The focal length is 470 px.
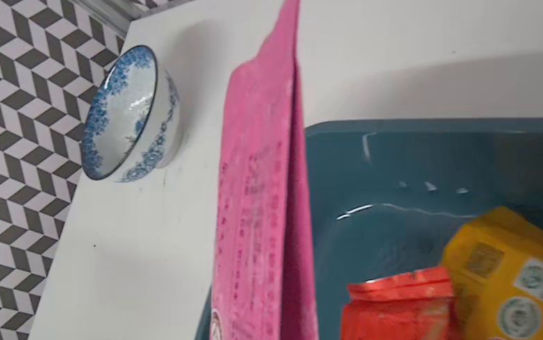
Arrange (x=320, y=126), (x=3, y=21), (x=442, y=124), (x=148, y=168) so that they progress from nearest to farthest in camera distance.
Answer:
(x=442, y=124) < (x=320, y=126) < (x=148, y=168) < (x=3, y=21)

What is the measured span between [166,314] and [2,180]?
13.79 inches

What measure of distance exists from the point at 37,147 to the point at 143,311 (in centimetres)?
33.0

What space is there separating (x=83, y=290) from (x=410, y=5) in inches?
15.00

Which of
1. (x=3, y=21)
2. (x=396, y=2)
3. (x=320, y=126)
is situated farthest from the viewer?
(x=3, y=21)

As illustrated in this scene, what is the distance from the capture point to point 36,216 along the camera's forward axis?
60.6 cm

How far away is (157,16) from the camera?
0.576 m

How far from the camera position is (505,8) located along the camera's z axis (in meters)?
0.300

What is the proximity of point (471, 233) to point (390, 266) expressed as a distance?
0.055 meters

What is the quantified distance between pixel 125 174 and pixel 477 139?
0.314 meters

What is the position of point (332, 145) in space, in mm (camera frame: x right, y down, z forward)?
(29, -9, 245)

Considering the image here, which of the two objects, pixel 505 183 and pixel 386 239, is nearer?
pixel 505 183

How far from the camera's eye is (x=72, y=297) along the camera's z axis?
1.558 ft

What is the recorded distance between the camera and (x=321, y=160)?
257 mm

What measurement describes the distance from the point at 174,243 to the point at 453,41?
0.801 feet

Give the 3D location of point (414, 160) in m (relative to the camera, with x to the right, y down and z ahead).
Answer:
(0.065, -0.001, 0.230)

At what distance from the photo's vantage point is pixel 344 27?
0.374m

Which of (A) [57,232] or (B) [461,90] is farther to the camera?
(A) [57,232]

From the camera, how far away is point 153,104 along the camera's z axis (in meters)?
0.415

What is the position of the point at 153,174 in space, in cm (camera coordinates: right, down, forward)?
(-11.9, 0.6, 46.1)

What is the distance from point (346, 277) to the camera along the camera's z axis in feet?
0.894

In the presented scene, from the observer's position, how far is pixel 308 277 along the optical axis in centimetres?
7.0
